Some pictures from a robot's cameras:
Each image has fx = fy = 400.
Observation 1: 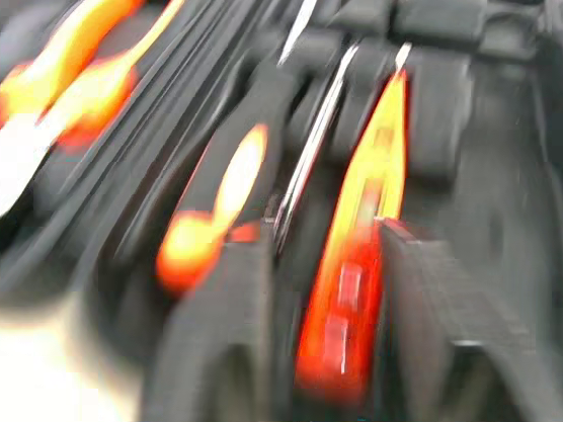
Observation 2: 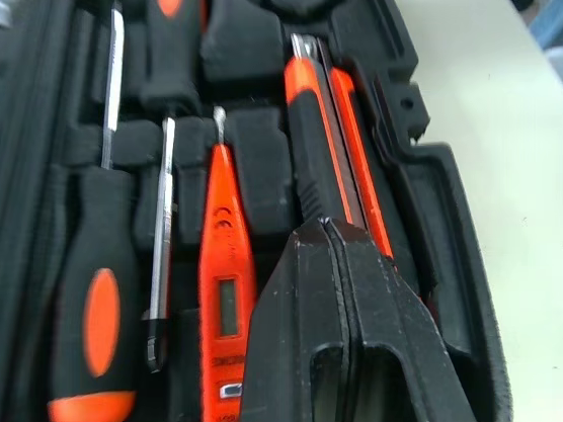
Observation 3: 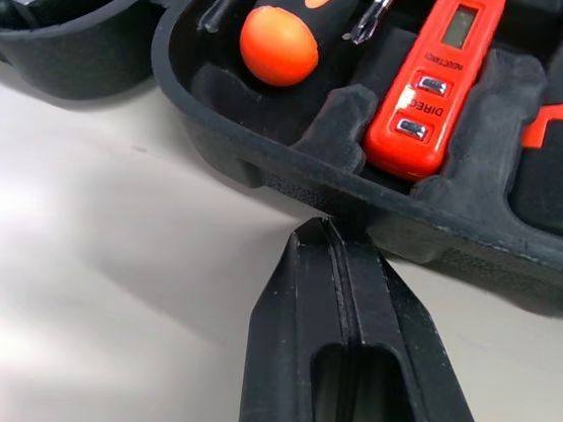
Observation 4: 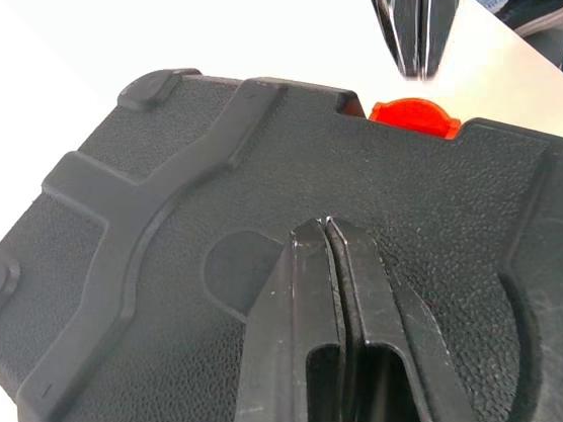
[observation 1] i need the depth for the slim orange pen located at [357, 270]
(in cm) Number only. 10.2
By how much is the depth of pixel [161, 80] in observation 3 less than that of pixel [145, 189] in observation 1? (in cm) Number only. 2.5
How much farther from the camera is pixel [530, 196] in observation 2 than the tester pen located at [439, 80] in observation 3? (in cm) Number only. 5.5
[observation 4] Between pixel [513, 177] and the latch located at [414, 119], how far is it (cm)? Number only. 3.7
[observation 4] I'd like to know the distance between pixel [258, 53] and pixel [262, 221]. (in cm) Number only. 16.8
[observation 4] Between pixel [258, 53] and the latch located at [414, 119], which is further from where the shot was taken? pixel [258, 53]
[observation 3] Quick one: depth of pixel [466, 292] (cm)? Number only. 10.0
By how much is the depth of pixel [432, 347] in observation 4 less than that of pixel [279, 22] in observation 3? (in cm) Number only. 4.2
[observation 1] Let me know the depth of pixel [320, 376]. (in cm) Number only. 8.9
